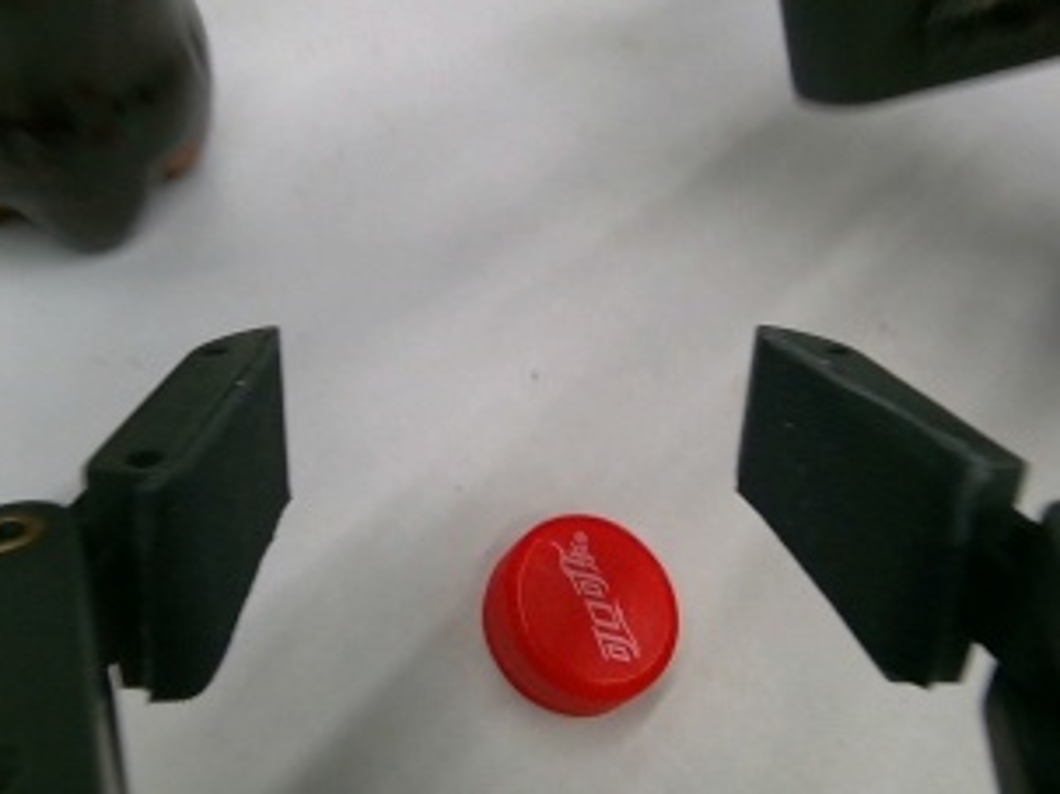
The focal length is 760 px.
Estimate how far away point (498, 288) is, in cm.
16.5
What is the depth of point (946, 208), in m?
0.218
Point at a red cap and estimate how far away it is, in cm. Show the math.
Location: (582, 617)
Edge pixels: (511, 548), (650, 686)
Apparent size = sqrt((650 - 511)**2 + (686 - 548)**2) = 196 px
Actual size ~ 3.0 cm
Distance from the camera = focal length * actual size / apparent size = 760 * 3.0 / 196 = 11.6 cm
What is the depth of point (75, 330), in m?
0.138
